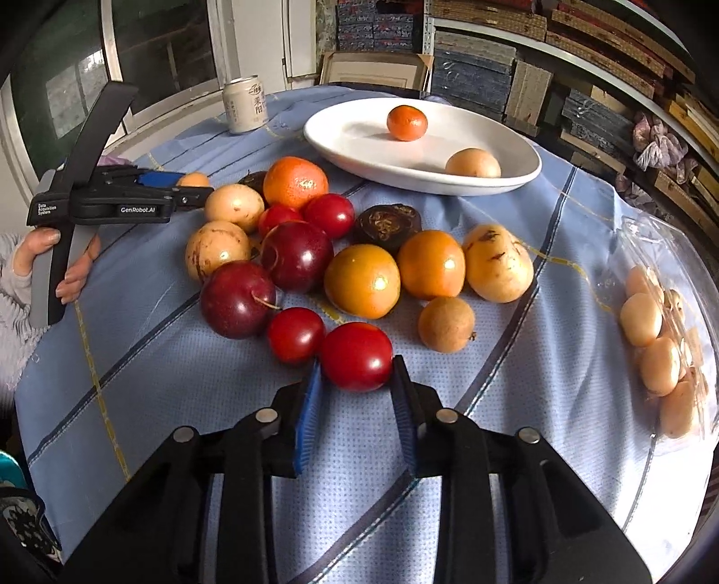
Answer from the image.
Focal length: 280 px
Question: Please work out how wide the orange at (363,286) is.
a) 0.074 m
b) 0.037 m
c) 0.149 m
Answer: b) 0.037 m

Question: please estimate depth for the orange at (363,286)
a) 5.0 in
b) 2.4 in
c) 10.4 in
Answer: a) 5.0 in

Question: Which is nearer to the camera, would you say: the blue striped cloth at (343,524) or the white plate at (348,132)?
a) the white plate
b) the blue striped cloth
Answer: b) the blue striped cloth

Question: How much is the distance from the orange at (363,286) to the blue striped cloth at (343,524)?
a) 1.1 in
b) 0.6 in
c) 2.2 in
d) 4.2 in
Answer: d) 4.2 in

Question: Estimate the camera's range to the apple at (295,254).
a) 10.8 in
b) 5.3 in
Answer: b) 5.3 in

